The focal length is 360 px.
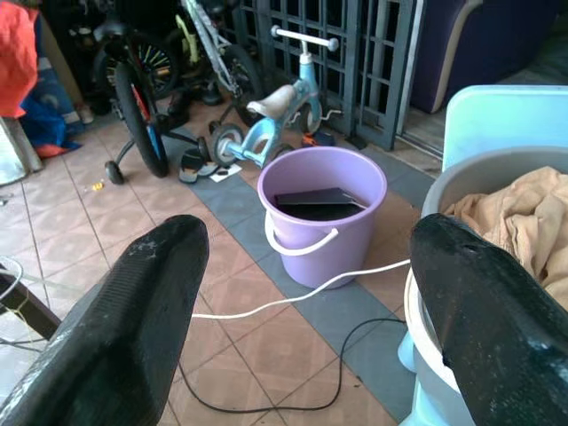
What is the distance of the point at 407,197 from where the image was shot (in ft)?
4.055

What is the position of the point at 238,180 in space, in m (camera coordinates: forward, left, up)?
(1.376, 0.186, 0.119)

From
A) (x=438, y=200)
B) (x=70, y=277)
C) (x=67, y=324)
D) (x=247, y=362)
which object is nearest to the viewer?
(x=67, y=324)

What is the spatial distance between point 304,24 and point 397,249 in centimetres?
98.0

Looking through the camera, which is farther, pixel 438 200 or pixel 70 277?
pixel 70 277

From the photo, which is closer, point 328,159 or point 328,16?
point 328,159

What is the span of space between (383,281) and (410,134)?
2.449ft

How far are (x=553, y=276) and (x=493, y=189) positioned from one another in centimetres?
15.9

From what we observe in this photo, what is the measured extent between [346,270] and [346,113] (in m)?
0.759

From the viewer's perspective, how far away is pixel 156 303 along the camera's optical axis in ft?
0.214

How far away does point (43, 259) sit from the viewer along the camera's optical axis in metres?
1.156

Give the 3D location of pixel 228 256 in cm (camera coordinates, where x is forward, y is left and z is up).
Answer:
(111.3, 18.1, -13.7)

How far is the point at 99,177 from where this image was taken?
1.459m

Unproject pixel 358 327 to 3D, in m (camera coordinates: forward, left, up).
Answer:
(0.912, -0.183, -0.295)

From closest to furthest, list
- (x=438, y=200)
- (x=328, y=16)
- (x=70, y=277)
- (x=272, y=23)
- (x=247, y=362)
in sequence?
1. (x=438, y=200)
2. (x=247, y=362)
3. (x=70, y=277)
4. (x=328, y=16)
5. (x=272, y=23)

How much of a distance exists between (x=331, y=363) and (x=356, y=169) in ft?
1.639

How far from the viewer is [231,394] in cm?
82.4

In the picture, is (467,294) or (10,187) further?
(10,187)

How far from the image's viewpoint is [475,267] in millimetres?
71

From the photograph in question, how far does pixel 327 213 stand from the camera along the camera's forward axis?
923mm

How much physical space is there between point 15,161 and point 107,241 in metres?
0.642

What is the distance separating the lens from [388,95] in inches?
51.51

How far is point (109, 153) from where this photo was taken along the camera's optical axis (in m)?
1.573
